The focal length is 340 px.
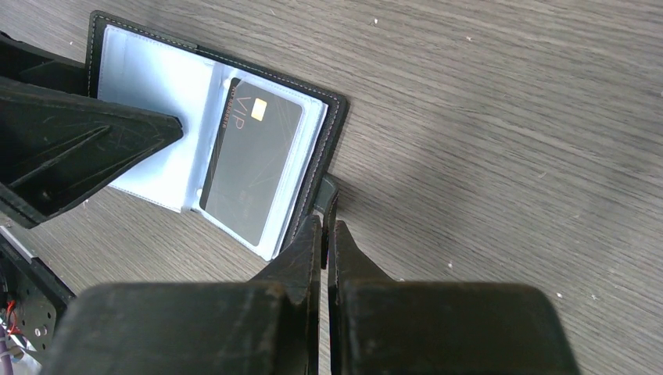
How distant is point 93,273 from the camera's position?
29.9 centimetres

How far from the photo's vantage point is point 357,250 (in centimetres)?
10.4

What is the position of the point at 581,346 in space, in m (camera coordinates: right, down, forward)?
(0.104, 0.066, 0.140)

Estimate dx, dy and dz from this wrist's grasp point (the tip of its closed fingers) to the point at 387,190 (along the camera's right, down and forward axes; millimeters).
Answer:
(30, -16, 20)

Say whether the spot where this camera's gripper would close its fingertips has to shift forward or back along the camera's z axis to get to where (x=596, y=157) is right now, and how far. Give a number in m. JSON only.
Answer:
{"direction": "back", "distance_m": 0.019}

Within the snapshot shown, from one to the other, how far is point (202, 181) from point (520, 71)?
0.180 metres

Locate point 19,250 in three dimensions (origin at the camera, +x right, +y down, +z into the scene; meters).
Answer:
(-0.331, 0.065, 0.353)

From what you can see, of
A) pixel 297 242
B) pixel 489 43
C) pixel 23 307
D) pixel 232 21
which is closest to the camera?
pixel 297 242

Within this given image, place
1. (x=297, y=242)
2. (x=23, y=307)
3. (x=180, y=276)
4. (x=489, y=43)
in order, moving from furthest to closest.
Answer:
(x=23, y=307), (x=180, y=276), (x=489, y=43), (x=297, y=242)

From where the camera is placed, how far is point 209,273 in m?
0.232

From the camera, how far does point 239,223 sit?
0.669 feet

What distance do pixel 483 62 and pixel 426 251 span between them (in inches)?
3.52

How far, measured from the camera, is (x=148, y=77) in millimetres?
187

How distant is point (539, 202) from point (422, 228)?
5.1 centimetres

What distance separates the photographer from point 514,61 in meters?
0.139

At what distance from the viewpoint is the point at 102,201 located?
279 millimetres

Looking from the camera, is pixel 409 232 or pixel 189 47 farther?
pixel 189 47

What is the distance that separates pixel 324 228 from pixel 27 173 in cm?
14.4

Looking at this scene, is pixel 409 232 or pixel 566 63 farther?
pixel 409 232

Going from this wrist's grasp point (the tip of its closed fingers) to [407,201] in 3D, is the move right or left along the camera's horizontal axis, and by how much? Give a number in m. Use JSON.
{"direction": "right", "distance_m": 0.039}

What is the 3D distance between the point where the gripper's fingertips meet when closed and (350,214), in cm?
3.3

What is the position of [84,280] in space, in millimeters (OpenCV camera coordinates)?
(-229, 84, 307)

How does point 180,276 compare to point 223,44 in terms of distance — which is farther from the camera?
point 180,276

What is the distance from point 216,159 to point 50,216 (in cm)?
8.5

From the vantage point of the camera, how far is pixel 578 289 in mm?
138

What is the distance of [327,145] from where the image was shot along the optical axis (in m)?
0.176

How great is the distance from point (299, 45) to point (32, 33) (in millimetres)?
276
